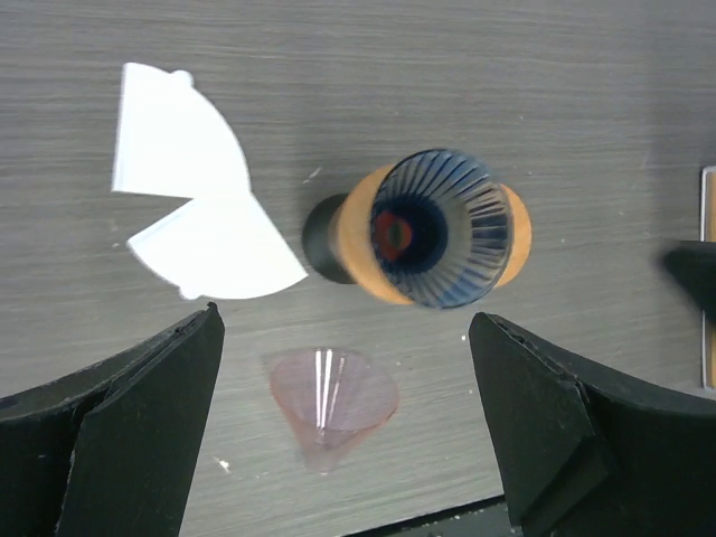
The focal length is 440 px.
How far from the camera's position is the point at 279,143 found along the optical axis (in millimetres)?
425

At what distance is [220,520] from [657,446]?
0.45 metres

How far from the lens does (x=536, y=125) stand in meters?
0.51

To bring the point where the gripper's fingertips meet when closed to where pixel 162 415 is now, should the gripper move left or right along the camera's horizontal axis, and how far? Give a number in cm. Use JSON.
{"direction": "left", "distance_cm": 4.2}

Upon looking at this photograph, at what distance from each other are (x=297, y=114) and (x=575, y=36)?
14.11 inches

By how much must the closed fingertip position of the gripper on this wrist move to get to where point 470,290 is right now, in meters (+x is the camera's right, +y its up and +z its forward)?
(0.072, 0.006, 0.123)

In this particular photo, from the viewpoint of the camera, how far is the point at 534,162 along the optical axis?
50.8 centimetres

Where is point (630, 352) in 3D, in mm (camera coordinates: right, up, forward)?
(347, -105, 557)

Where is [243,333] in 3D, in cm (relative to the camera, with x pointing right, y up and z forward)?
(-11.1, -6.0, 41.9)

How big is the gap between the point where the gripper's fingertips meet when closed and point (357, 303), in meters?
0.30

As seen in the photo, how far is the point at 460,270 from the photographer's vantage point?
0.29 m

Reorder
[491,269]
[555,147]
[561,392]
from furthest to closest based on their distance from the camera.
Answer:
1. [555,147]
2. [491,269]
3. [561,392]

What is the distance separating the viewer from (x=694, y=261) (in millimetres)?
179

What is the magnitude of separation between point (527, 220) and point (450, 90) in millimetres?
168

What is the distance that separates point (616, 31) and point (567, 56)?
85 mm

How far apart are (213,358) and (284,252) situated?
0.29 metres

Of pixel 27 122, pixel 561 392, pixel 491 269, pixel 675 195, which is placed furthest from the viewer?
pixel 675 195

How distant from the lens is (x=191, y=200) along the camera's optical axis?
40.3cm

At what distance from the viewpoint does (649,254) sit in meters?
0.56

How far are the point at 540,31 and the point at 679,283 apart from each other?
17.20 inches

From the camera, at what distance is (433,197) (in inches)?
11.93

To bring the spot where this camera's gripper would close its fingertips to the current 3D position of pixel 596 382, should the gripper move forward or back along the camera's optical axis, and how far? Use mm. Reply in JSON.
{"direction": "back", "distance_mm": 64}

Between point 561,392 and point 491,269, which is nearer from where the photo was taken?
point 561,392

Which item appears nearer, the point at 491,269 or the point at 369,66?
the point at 491,269

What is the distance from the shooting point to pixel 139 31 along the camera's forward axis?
388 millimetres

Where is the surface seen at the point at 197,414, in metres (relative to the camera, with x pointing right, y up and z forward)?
(-0.046, -0.041, 0.124)
